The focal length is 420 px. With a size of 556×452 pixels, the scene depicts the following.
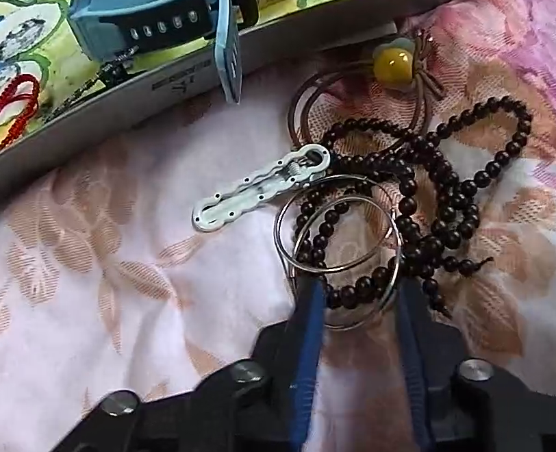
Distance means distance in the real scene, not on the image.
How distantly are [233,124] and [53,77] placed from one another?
9.2 cm

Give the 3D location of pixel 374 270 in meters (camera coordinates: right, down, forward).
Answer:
(0.031, 0.015, 0.135)

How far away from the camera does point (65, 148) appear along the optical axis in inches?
5.55

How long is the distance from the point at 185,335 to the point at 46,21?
0.585ft

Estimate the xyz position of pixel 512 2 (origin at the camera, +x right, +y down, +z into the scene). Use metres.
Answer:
(0.119, -0.117, 0.172)

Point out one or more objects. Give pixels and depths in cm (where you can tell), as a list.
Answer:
- blue watch (140, 3)
- yellow bead (394, 64): 15.9 cm
- white hair clip (263, 191): 16.3 cm

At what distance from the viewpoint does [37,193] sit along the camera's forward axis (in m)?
0.14

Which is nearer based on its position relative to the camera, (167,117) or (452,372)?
(452,372)

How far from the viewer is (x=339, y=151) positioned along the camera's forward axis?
17.4 centimetres

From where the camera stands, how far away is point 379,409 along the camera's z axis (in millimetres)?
107

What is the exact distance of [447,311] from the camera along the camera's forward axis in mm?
112

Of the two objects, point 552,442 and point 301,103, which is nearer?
point 552,442

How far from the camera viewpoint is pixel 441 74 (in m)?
0.17

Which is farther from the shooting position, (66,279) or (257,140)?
(257,140)

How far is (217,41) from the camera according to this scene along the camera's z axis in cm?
10.1

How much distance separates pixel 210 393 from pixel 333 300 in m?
0.06

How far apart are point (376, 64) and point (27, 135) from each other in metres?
0.14

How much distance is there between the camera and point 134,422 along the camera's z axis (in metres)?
0.07
